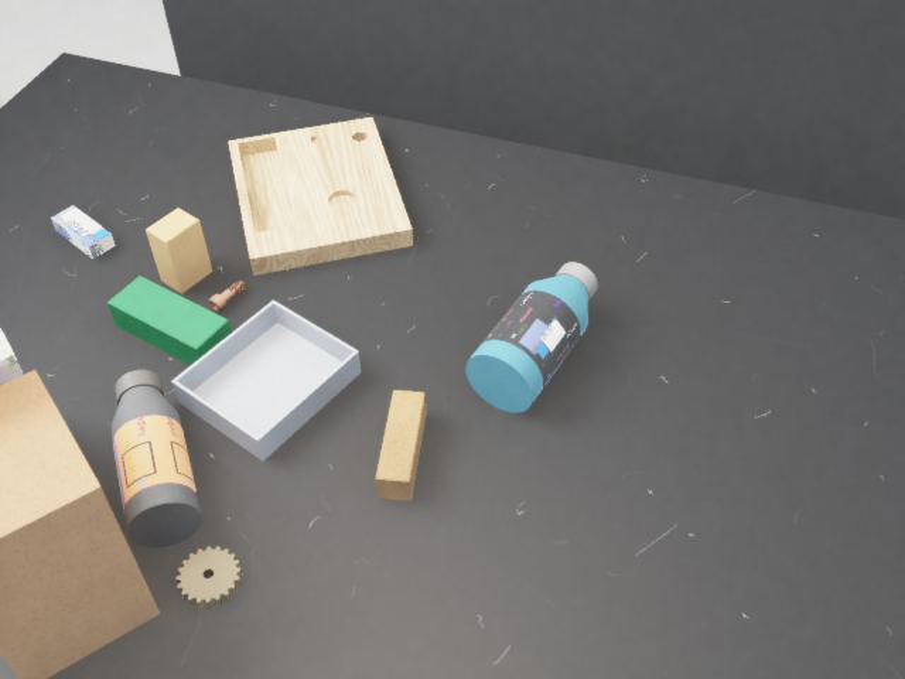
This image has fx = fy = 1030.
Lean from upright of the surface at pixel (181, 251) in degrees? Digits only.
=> 0
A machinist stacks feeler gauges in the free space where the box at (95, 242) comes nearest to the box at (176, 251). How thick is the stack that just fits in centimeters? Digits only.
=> 6
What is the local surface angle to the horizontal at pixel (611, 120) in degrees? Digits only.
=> 90
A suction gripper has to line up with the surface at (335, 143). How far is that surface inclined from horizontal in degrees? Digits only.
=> 0
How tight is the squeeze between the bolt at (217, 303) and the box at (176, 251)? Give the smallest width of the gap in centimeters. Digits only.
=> 3
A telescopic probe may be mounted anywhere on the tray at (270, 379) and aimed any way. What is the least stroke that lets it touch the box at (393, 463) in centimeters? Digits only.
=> 4
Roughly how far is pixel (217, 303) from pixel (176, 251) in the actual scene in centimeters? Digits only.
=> 5
